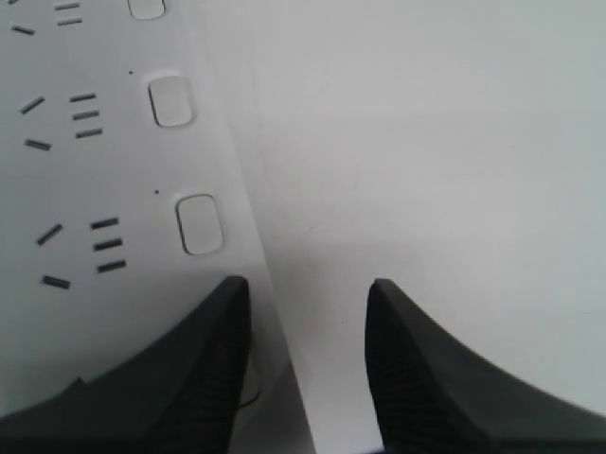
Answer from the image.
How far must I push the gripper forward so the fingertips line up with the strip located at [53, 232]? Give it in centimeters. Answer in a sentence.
Moving straight along its axis, the tool tip reaches the level of the strip located at [53, 232] after 1.0 cm.

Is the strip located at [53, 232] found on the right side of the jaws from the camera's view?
nope

